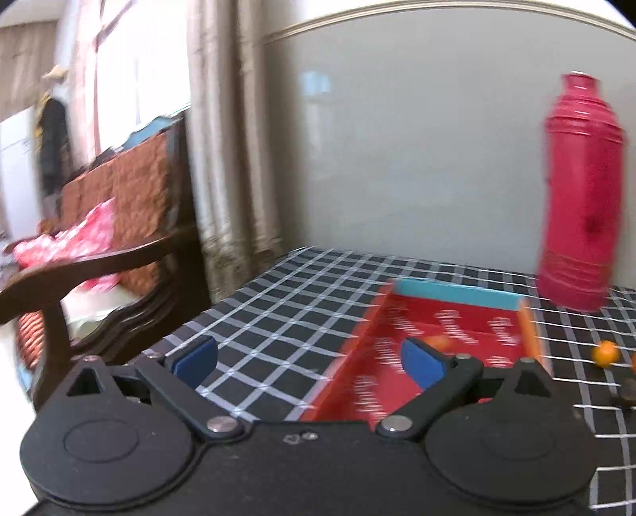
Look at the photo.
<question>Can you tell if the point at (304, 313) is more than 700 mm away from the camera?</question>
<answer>No.</answer>
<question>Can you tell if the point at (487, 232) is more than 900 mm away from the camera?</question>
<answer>No.</answer>
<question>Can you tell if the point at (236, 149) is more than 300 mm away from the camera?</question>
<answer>Yes.</answer>
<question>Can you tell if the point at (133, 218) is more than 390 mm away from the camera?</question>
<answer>Yes.</answer>
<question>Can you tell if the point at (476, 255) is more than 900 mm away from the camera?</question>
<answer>No.</answer>
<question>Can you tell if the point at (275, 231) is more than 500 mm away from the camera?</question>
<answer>Yes.</answer>
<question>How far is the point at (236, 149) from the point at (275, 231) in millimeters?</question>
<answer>212 mm.</answer>
